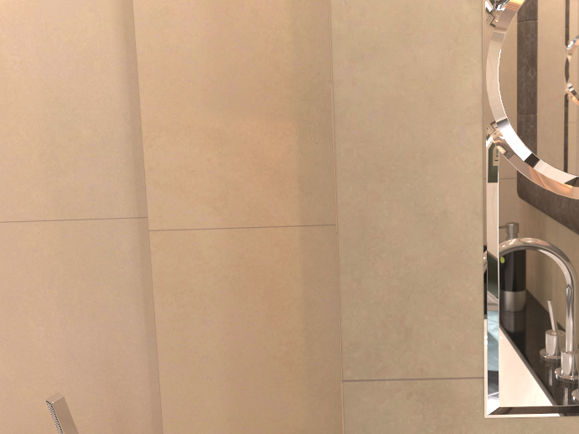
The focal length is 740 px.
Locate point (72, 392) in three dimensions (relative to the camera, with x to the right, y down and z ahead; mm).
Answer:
(-492, 397, 1712)

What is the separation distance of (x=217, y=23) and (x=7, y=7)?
0.49 meters

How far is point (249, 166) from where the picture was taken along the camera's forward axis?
1444mm

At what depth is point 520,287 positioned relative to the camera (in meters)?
0.68

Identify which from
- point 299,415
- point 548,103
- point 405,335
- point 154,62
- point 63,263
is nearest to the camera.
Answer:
point 548,103

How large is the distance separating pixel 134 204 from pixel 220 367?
40cm

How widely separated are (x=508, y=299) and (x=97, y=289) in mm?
1168

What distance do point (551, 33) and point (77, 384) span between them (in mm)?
1393

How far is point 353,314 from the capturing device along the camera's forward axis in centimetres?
70

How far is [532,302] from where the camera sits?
681 millimetres

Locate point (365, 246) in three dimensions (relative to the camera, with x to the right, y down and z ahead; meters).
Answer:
(0.07, 0.03, 0.68)

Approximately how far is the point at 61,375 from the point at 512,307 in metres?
1.28

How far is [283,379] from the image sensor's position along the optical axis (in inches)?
59.9

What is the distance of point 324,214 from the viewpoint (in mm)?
1453

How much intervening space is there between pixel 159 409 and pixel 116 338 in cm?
19

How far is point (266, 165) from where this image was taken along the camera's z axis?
1441mm

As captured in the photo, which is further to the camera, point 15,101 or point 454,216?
point 15,101

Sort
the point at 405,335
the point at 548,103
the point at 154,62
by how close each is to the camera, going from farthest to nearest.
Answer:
the point at 154,62 → the point at 405,335 → the point at 548,103

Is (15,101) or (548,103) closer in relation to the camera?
(548,103)

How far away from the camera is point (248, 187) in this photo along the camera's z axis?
145cm

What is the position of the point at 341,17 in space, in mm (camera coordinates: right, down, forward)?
(46, -176, 648)

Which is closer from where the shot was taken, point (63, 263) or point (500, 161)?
point (500, 161)

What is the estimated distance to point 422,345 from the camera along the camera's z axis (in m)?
0.70
